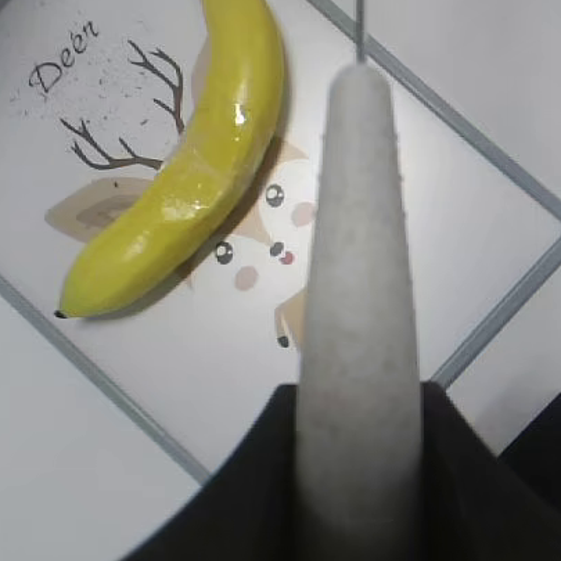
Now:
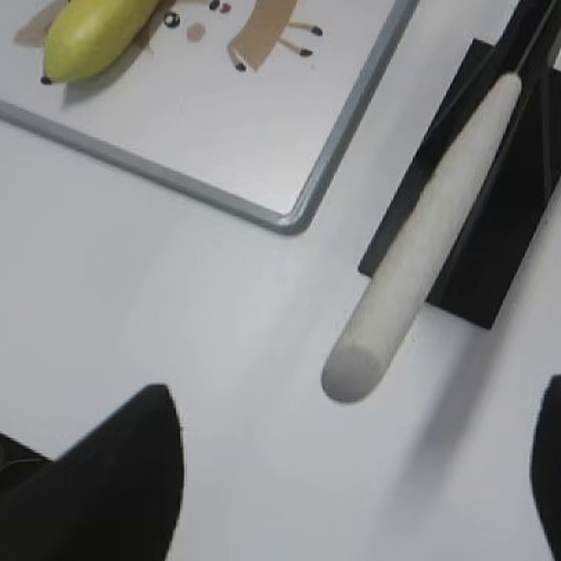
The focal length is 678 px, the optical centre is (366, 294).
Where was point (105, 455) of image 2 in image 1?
on the gripper
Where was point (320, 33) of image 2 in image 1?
hidden
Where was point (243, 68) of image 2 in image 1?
[285, 343]
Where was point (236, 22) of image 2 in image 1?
[293, 283]
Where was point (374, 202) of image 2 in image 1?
hidden
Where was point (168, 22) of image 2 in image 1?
[219, 254]
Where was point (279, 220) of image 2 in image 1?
hidden
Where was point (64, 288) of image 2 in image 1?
[39, 524]
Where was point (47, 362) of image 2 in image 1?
out of view
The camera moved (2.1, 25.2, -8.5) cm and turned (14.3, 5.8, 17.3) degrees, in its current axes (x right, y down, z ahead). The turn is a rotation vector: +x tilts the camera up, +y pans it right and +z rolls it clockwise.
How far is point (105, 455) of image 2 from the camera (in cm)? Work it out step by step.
Match in image 1: it moves with the camera, so can't triangulate
Depth by eye ≈ 9.2 cm
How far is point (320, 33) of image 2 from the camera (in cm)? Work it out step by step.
Match in image 1: hidden, so can't triangulate
Depth by eye ≈ 40.1 cm
